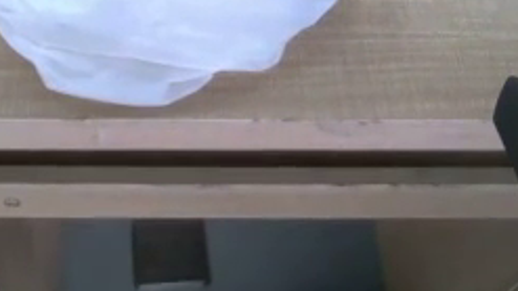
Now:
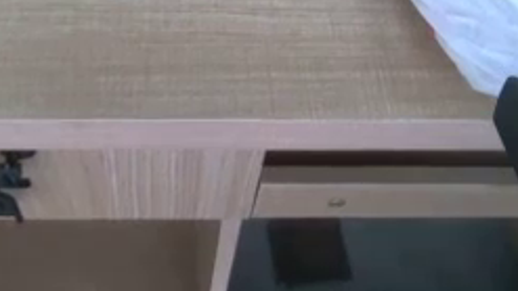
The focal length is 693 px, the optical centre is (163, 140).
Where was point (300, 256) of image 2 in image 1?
[158, 258]
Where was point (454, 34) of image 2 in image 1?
[7, 31]
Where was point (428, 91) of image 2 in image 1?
[12, 89]
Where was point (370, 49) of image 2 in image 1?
out of view
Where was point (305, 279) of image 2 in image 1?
[161, 279]
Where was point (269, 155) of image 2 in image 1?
out of view
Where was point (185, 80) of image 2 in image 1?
out of view
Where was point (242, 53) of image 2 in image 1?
out of view
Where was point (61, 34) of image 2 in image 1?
out of view
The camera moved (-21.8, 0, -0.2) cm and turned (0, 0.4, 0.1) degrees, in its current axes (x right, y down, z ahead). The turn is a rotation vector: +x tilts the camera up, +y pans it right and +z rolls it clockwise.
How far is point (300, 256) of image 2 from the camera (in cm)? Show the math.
Match in image 1: (158, 258)
Lens distortion: small
Corrected for the turn = (158, 258) rotated by (0, -0.4, -0.1) degrees = (153, 258)
Shift in x = 153 - 300 = -147 px
Pixels from centre = 153 - 163 = -10 px
Depth = (focal length × move right - pixels from centre × move ahead) / shift = (693 × (-21.8) - (-10) × (-0.2)) / (-147) = (-15107.4 - 2) / (-147) = -15109.4 / (-147) = 102.8 cm
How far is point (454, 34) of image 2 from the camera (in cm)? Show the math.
Match in image 1: (7, 31)
Lens distortion: small
Corrected for the turn = (7, 31) rotated by (0, -0.4, -0.1) degrees = (2, 31)
Shift in x = 2 - 454 = -452 px
Pixels from centre = 2 - 163 = -161 px
Depth = (focal length × move right - pixels from centre × move ahead) / shift = (693 × (-21.8) - (-161) × (-0.2)) / (-452) = (-15107.4 - 32.2) / (-452) = -15139.6 / (-452) = 33.5 cm
